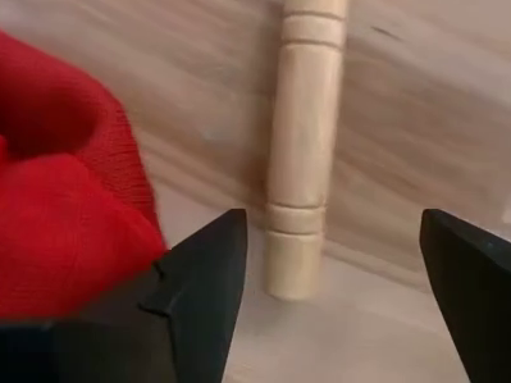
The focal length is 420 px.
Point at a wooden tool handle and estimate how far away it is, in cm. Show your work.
Location: (305, 126)
Endpoints: (274, 107), (338, 113)
Size in pixels = sqrt((338 - 274)^2 + (113 - 107)^2) = 64 px
True size: about 1.8 cm
Depth = focal length * true size / size in pixels = 420 * 1.8 / 64 = 11.8 cm
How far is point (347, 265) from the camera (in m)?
0.14
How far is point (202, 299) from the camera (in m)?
0.07
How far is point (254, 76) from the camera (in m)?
0.12
